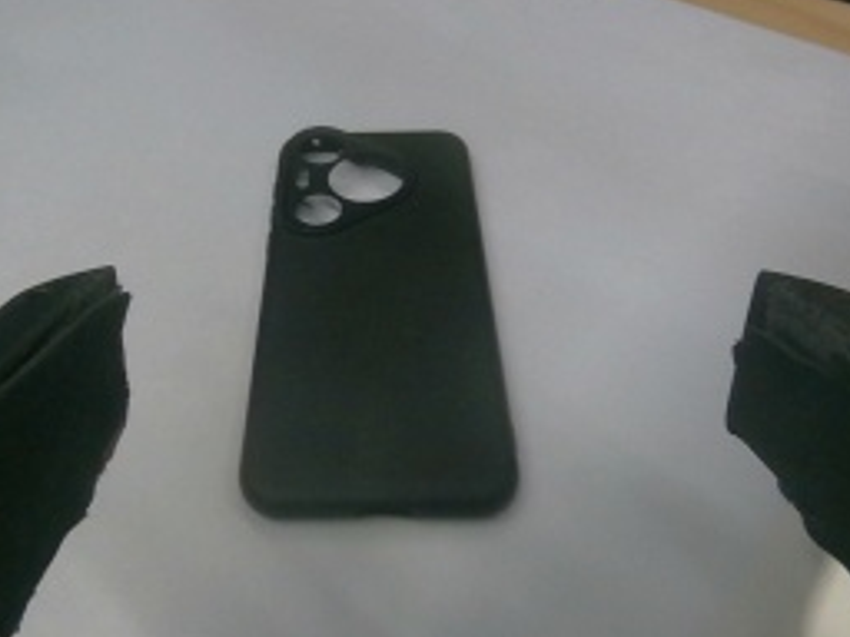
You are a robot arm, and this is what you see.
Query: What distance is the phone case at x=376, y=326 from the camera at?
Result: 23.2 cm
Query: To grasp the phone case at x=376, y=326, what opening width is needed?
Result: 7.5 cm
